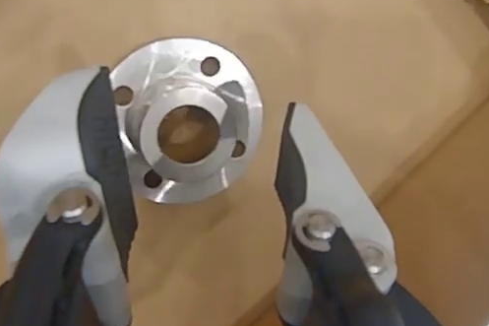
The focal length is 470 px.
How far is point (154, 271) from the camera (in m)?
0.17
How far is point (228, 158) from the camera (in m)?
0.15
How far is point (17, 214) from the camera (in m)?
0.10
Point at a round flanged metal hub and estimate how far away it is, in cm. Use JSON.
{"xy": [187, 98], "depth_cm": 14.4}
